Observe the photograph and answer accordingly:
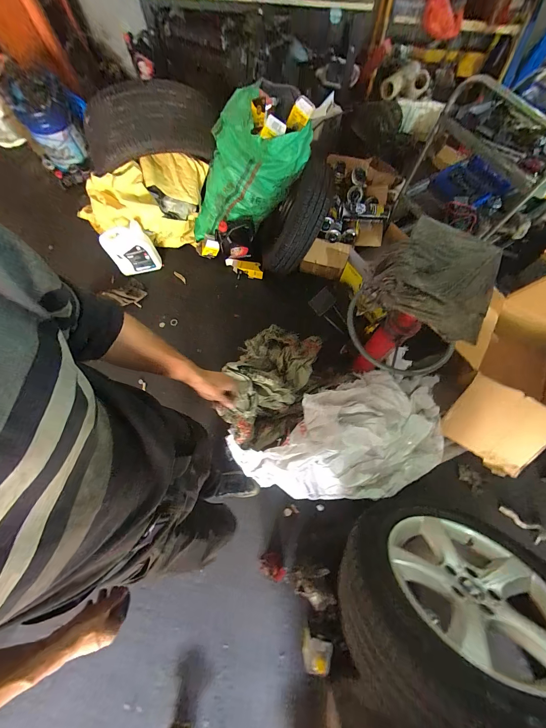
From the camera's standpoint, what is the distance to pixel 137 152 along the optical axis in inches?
48.50

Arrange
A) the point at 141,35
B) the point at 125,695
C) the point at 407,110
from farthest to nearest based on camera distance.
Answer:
the point at 407,110, the point at 141,35, the point at 125,695

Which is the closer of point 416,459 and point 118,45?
point 416,459

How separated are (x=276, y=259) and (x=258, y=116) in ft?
2.03

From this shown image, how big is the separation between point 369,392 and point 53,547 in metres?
1.20

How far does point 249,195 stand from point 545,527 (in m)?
2.05

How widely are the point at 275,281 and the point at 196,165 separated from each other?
2.266 feet

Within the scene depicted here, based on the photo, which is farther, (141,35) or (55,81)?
(141,35)

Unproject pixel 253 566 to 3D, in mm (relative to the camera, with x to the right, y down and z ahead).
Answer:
(-83, 868, 1213)

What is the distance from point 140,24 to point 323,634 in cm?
319.2

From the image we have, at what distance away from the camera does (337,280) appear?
156.6 cm

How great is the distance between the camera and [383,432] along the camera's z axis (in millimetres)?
1191

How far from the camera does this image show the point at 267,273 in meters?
1.65

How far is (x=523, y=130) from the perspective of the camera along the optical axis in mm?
1087

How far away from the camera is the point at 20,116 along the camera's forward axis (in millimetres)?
1549

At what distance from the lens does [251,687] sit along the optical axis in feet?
3.57

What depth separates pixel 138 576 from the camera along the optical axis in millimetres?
514

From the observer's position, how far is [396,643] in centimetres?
71.0

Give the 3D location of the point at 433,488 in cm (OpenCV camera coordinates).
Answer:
(75.5, 58.8, 133.1)

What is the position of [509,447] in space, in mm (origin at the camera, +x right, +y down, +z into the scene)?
(1128, 395, 1344)

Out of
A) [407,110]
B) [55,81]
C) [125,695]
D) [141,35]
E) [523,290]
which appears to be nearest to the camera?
[125,695]

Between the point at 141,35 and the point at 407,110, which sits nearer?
the point at 141,35

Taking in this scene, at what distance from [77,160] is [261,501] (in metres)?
2.29
